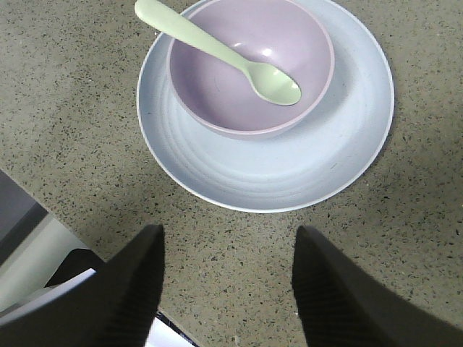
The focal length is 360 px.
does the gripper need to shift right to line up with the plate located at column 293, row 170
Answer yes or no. Yes.
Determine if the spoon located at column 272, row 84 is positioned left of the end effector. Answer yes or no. No.
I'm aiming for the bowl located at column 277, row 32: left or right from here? Right.
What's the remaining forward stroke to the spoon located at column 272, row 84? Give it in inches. 8.8 in.
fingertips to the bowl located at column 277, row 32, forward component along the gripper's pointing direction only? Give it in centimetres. 24.7 cm.
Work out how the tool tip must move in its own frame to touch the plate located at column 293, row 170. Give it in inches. Right by 2.2 in, down by 1.9 in, forward by 7.3 in.
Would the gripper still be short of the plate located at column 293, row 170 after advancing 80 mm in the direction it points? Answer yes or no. Yes.
